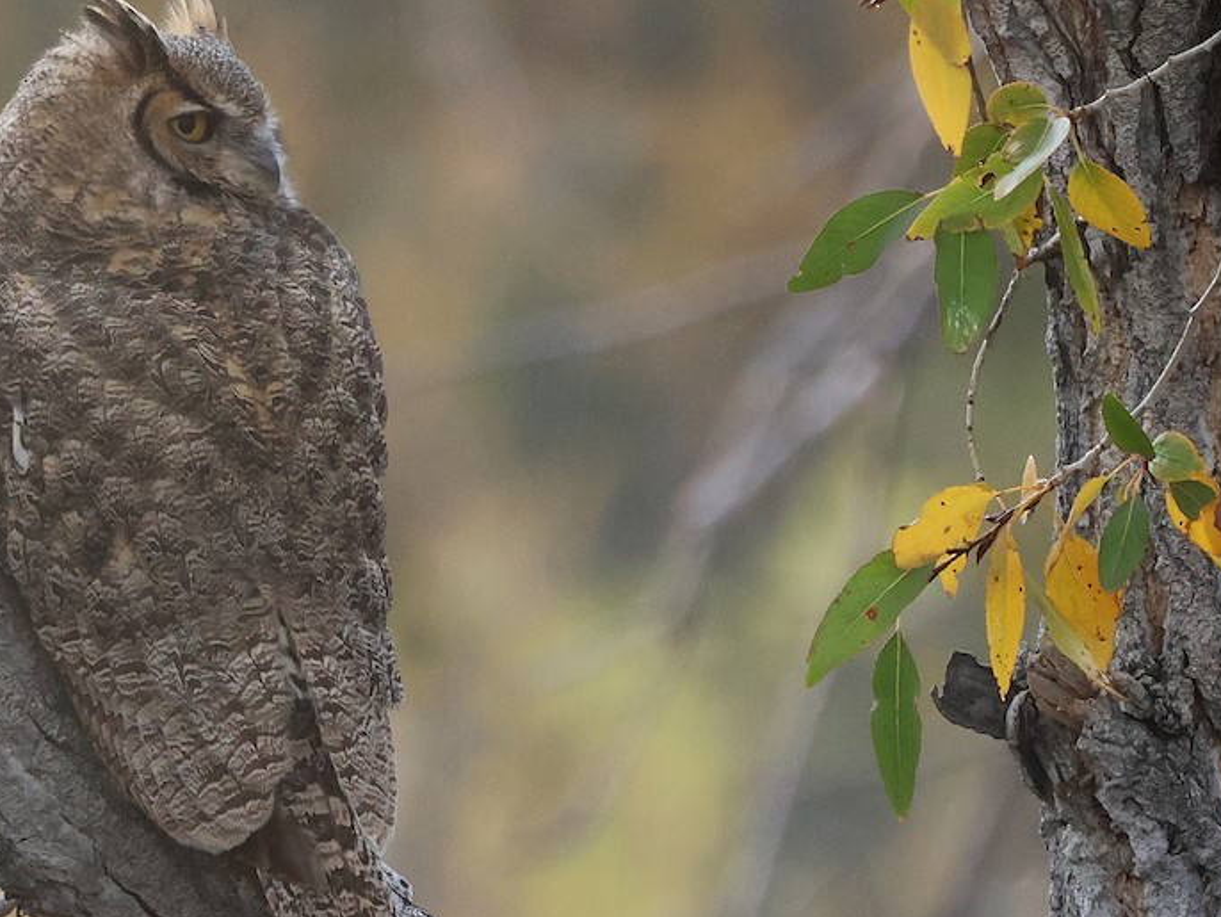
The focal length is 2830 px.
Length of the green leaf at column 896, row 722 (longest side) (centimetres)? Answer in a sentence. Answer: Tip to tip, the green leaf at column 896, row 722 measures about 7 cm.
What distance separates the green leaf at column 896, row 722 from the great horned owl at column 191, row 469 (centimetres)? Answer in a sentence. Answer: The vector from the green leaf at column 896, row 722 to the great horned owl at column 191, row 469 has a length of 44 cm.
teleop here, will the green leaf at column 896, row 722 fit between the pads at 0.9 cm open? Answer: no
Which is closer to the camera if you compare the great horned owl and the green leaf at column 896, row 722? Answer in a sentence. Answer: Measured from the camera, the closer of the great horned owl and the green leaf at column 896, row 722 is the green leaf.
